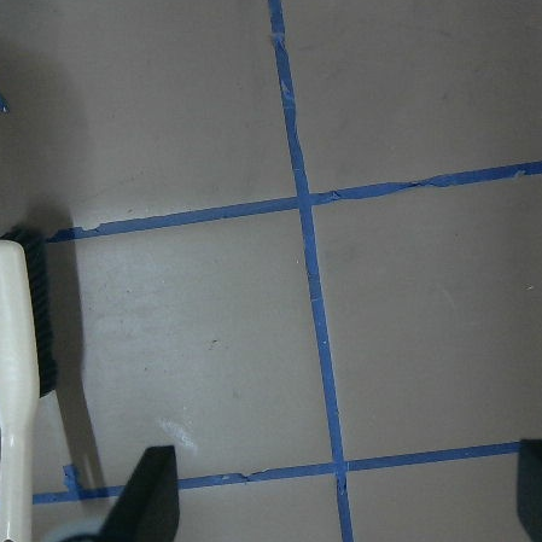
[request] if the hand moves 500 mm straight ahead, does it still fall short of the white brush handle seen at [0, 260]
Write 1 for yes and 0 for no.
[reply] 0
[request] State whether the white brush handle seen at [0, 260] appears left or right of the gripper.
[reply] Left
